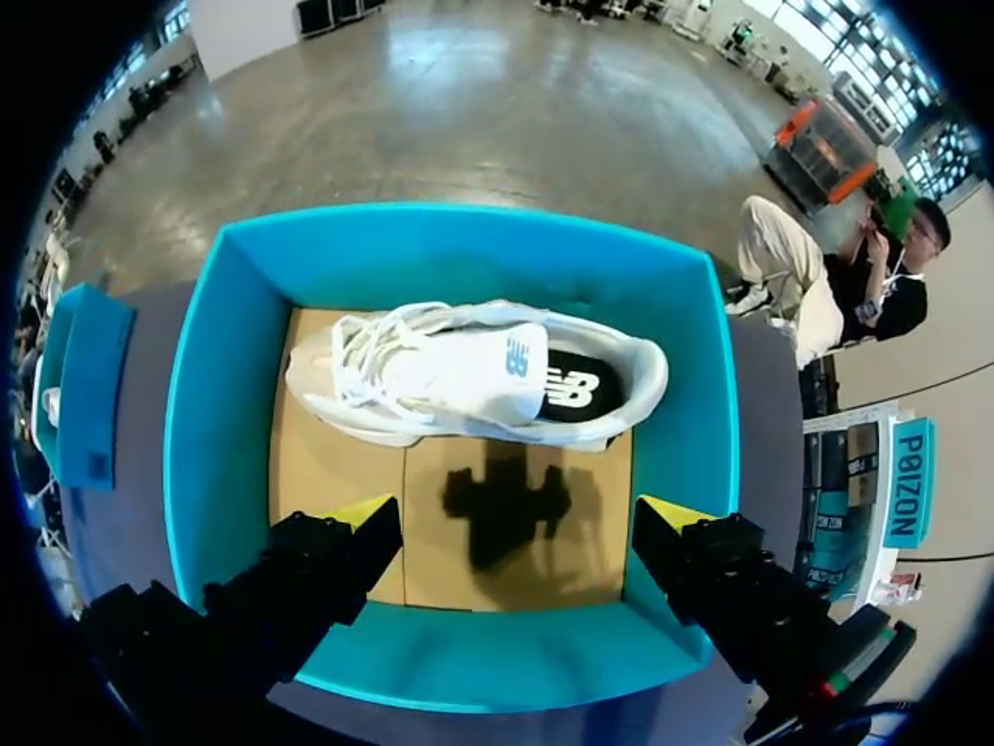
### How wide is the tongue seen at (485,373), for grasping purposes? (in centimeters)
5.3 centimeters or so.

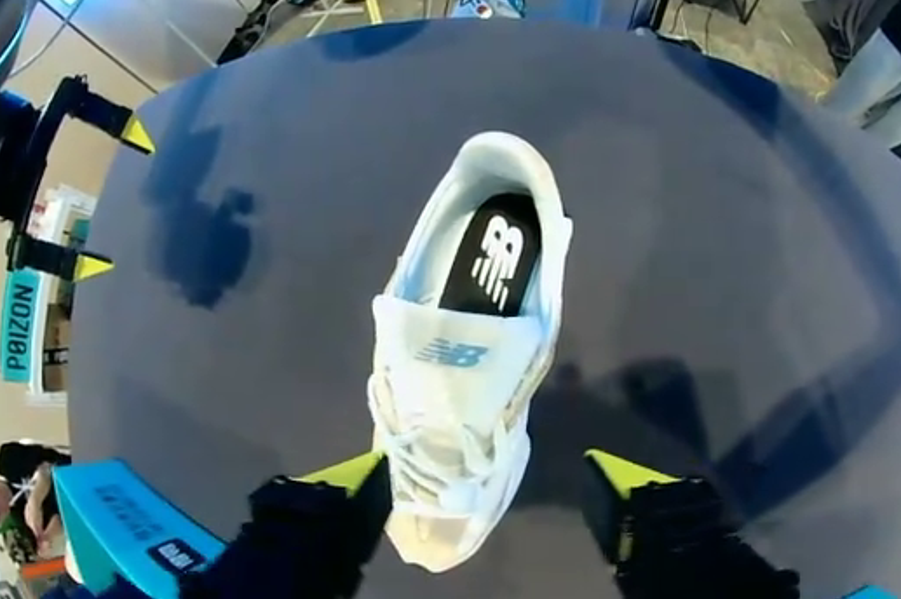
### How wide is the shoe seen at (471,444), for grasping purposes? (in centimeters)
8.8 centimeters or so.

